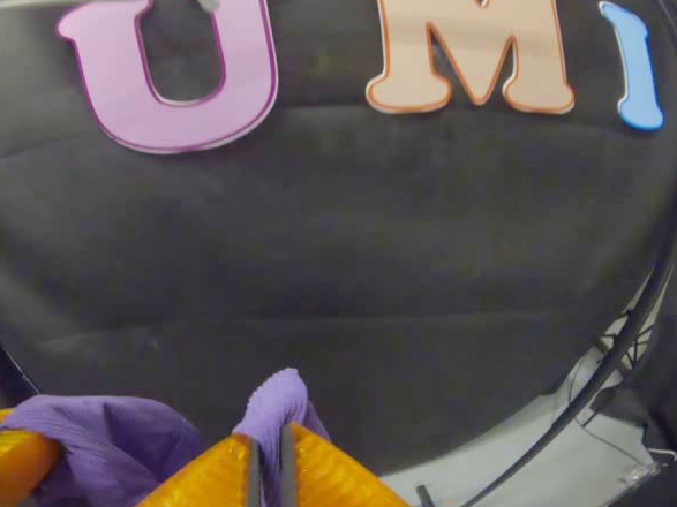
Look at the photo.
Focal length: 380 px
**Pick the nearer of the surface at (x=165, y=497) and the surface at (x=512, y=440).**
The surface at (x=165, y=497) is in front.

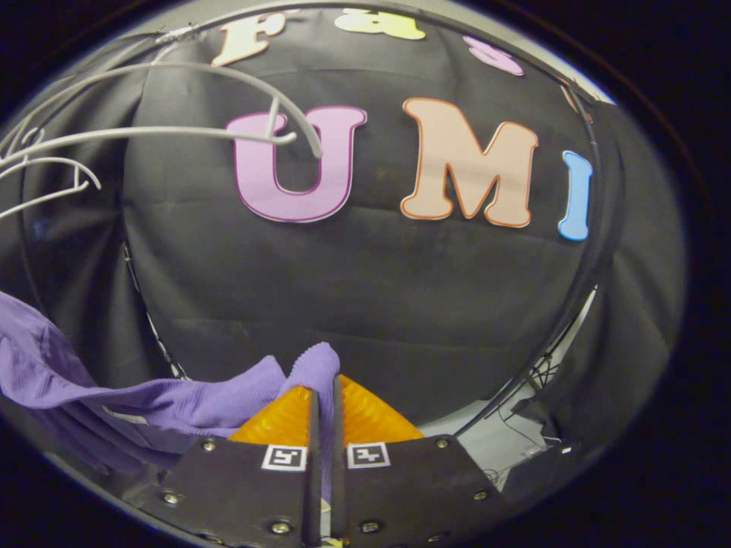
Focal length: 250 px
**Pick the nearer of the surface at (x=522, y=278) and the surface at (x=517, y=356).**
The surface at (x=522, y=278) is in front.

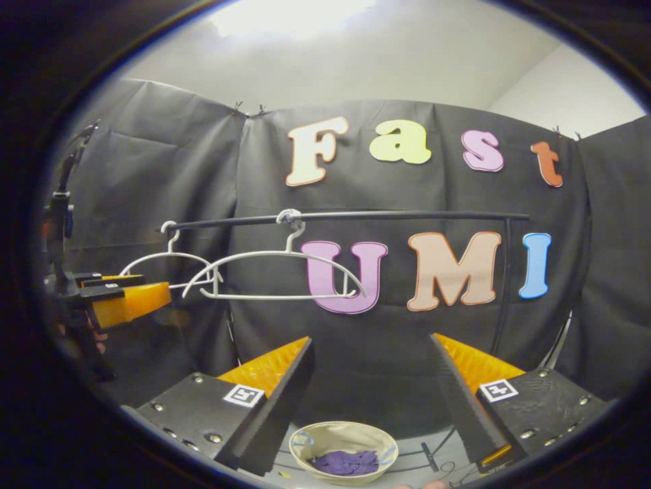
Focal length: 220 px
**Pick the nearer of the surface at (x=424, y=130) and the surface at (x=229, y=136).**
The surface at (x=424, y=130) is in front.

